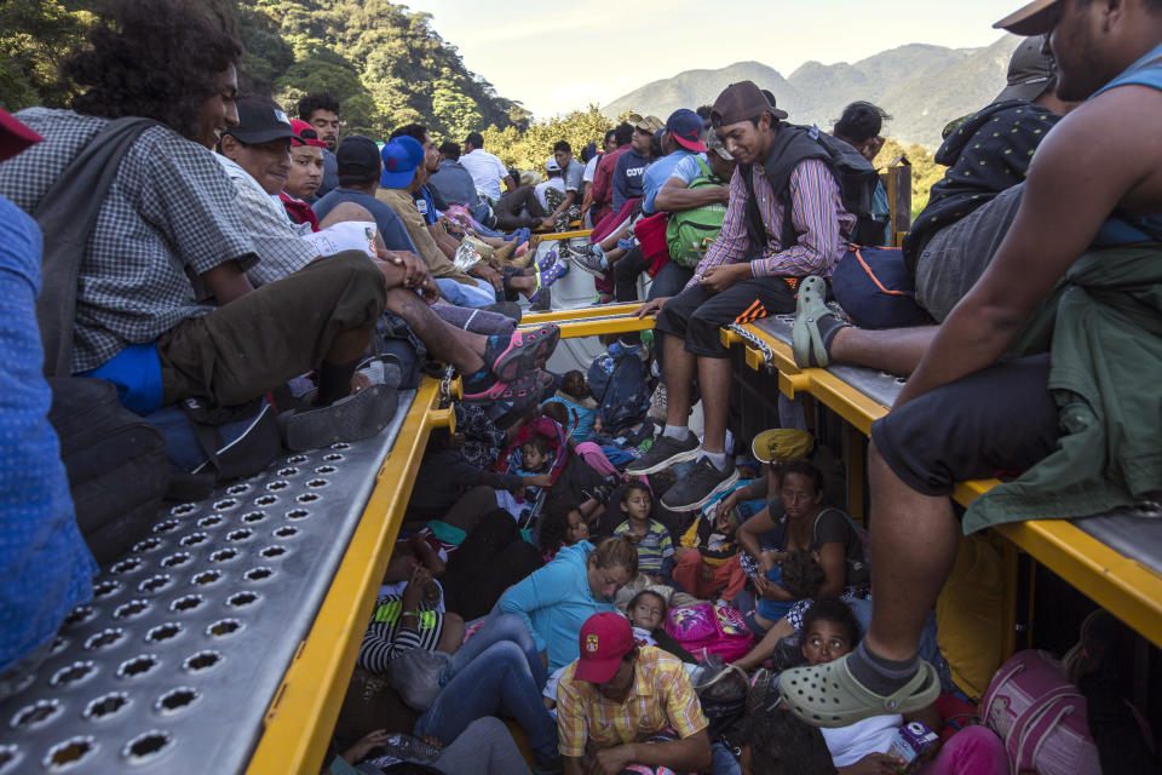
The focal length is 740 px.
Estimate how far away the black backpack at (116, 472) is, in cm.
154.6
